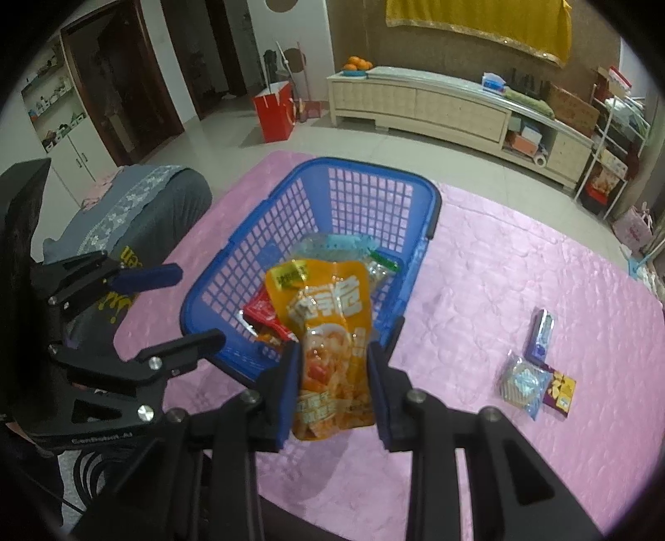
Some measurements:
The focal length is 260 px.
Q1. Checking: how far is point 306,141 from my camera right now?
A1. Its depth is about 1419 millimeters.

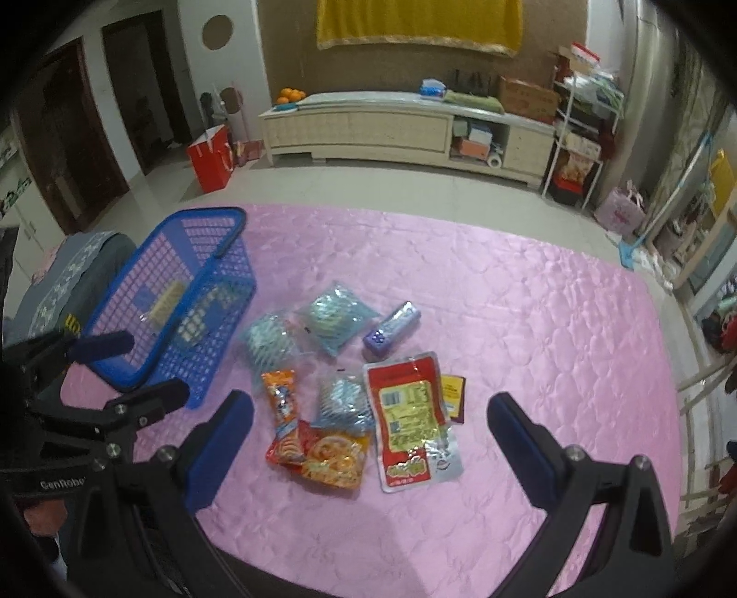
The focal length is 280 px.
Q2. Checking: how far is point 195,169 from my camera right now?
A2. Its depth is about 1291 millimeters.

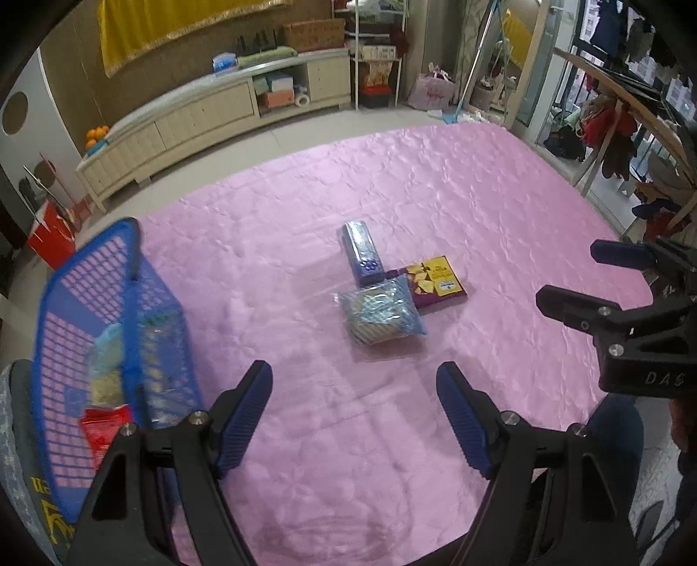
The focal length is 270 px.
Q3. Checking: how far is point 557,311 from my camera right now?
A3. Its depth is about 98 millimeters.

